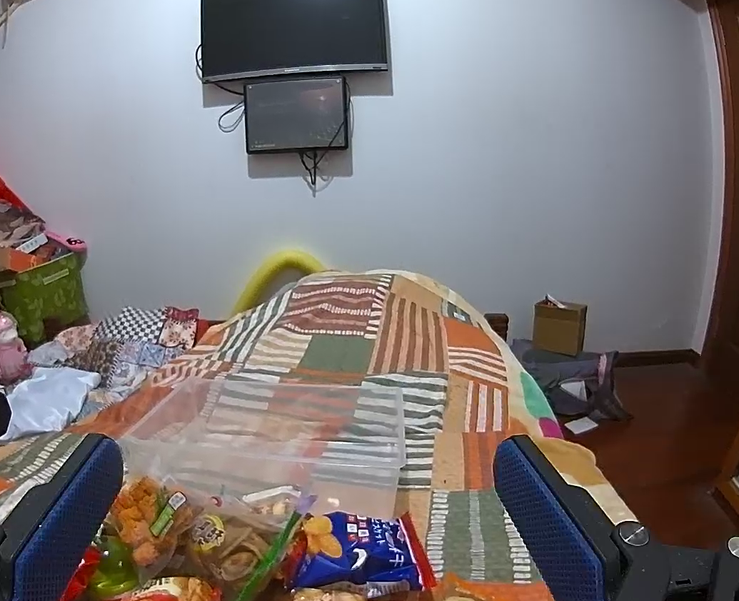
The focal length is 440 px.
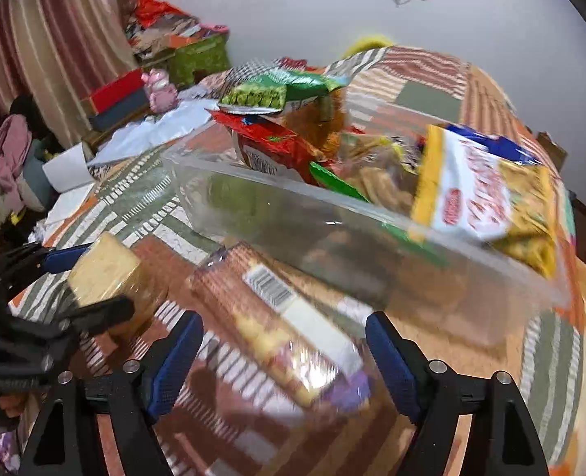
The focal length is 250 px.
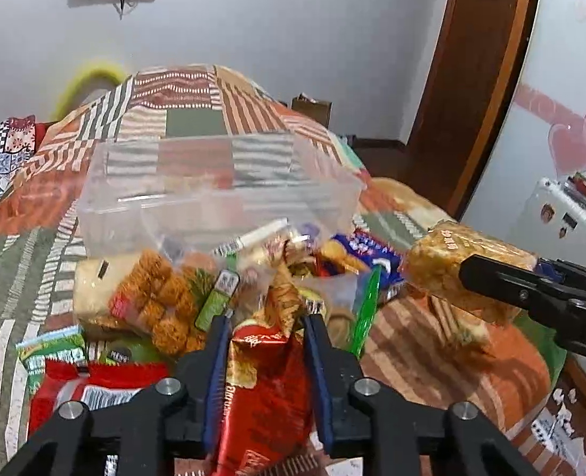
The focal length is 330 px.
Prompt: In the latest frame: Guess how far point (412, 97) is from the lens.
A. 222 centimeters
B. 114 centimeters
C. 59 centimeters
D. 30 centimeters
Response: A

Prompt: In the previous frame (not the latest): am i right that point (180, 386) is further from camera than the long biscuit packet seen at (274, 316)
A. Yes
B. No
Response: B

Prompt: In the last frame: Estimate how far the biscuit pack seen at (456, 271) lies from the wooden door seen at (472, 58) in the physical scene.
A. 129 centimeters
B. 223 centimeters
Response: B

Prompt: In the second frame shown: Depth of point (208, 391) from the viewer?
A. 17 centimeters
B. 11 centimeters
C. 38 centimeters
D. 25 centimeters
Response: B

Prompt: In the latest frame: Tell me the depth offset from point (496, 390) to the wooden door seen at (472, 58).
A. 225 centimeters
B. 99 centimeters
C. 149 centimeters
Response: C

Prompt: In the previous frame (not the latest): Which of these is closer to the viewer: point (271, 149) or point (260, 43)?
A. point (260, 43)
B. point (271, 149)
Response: B

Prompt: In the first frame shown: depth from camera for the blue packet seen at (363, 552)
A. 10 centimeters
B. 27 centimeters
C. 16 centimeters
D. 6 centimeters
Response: B

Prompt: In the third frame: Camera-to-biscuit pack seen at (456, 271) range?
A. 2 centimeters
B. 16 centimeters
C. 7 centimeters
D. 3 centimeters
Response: B

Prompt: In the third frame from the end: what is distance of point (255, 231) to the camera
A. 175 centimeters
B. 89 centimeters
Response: A

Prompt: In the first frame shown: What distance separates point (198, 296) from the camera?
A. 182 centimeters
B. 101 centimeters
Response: A

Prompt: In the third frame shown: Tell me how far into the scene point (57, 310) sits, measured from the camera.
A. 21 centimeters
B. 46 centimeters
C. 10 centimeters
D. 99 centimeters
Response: A

